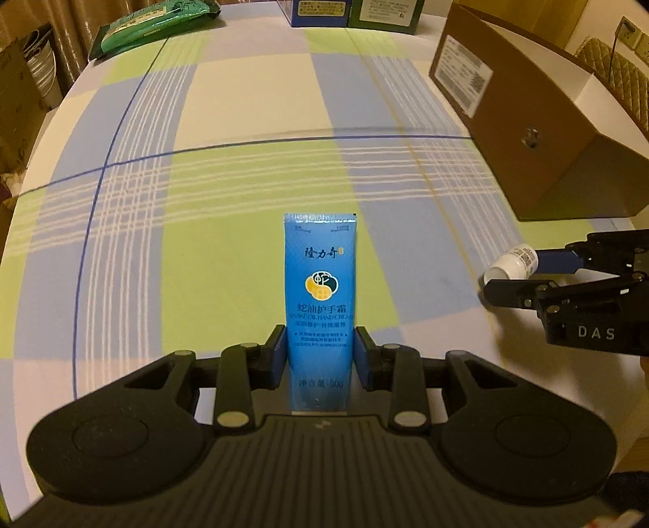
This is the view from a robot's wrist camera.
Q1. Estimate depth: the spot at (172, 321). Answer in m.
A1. 0.166m

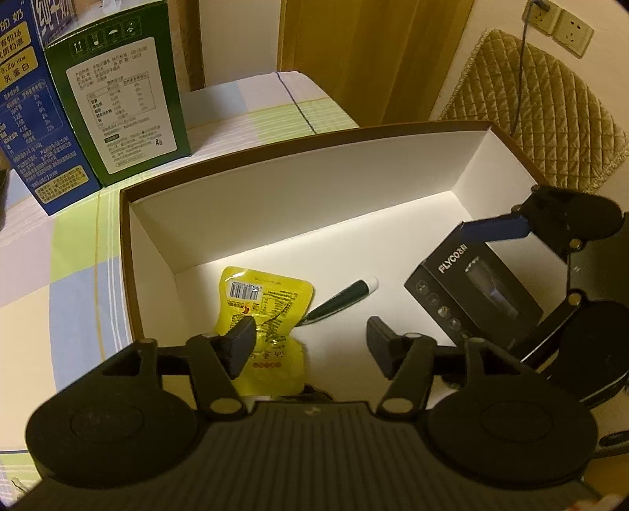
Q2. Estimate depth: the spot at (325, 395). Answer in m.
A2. 0.190m

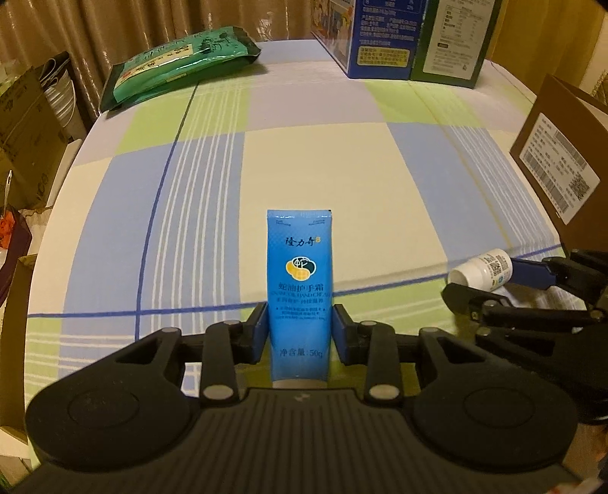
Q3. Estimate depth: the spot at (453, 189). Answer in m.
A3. 0.220m

